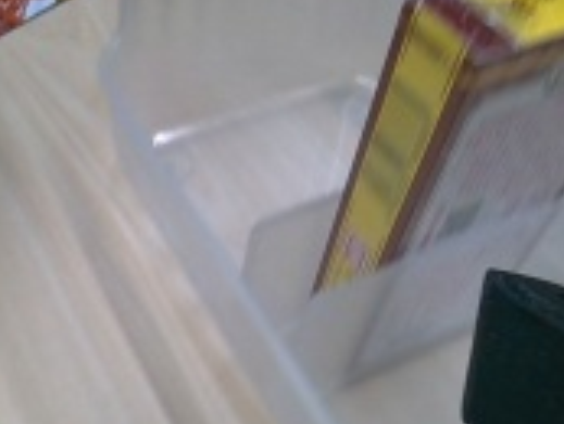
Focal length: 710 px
What distance separates the surface at (356,256) from the camera? (in centimetres) Answer in a sentence. In camera coordinates, the surface at (356,256) has a depth of 20 cm.
distance camera the surface at (431,135)
(in centimetres) Tell me briefly. The camera depth at the surface at (431,135) is 16 cm.
Let me check the distance from the surface at (60,141) to the surface at (57,226). (in centimetres) Answer in a sentence. The distance separating the surface at (60,141) and the surface at (57,226) is roughly 5 cm.
I wonder if the surface at (57,226) is further away from the camera than the surface at (321,275). yes
